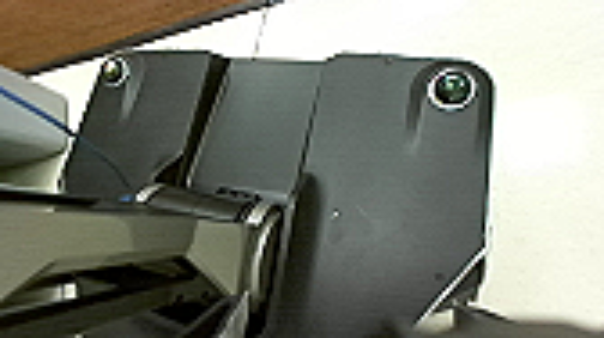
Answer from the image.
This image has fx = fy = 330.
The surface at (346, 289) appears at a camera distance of 0.392 m.
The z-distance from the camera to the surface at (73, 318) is 0.199 m.
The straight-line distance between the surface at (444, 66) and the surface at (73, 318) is 0.466 m.
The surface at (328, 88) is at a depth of 0.470 m.
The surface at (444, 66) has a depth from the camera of 0.435 m.
